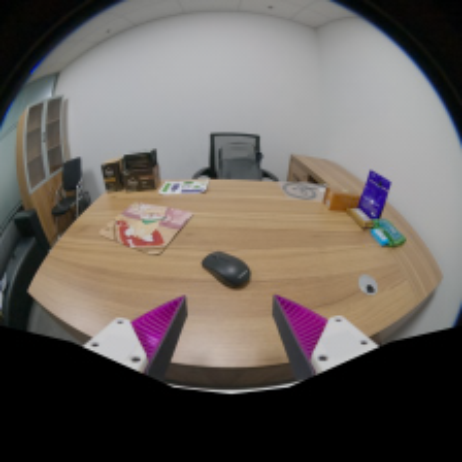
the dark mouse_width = 5.9 cm
